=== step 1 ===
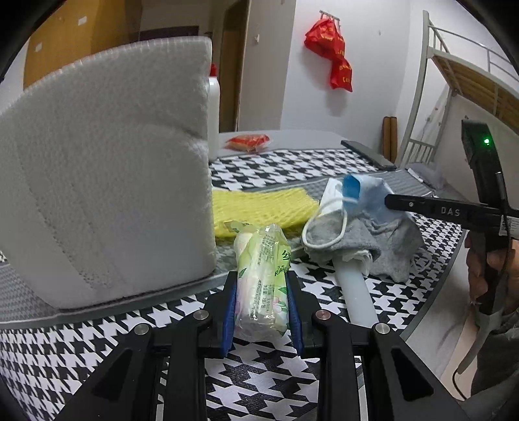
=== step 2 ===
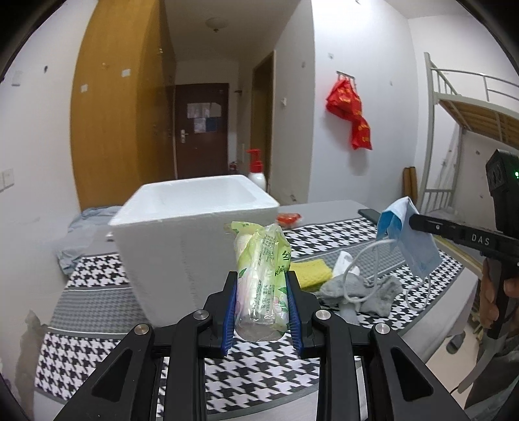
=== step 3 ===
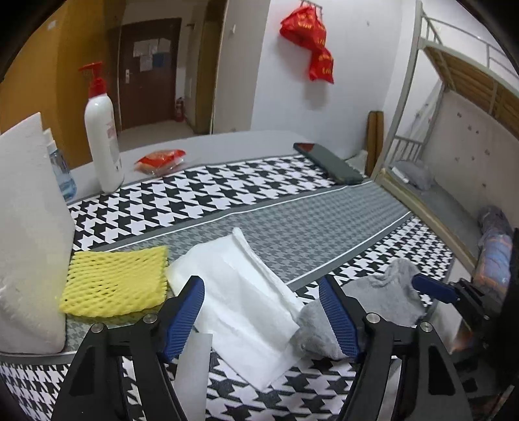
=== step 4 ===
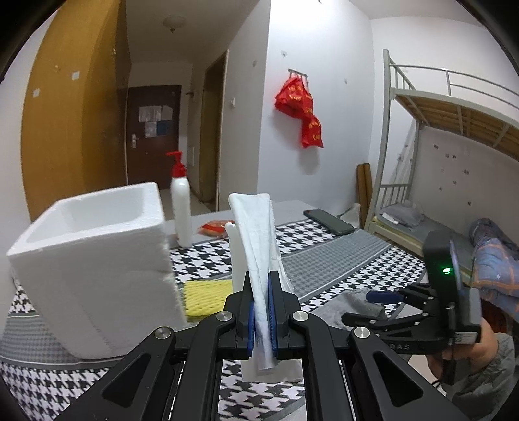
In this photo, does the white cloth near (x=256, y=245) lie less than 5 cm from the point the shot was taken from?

No.

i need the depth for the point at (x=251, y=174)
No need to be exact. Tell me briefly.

151 cm or so.

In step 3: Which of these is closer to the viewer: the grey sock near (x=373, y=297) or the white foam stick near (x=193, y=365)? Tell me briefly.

The white foam stick, it seems.

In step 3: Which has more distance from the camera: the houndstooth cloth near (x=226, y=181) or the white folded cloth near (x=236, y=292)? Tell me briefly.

the houndstooth cloth

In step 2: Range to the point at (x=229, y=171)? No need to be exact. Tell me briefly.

372 cm or so.

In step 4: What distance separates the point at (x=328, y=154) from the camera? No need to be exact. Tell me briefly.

About 171 cm.

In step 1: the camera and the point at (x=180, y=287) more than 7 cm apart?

Yes.

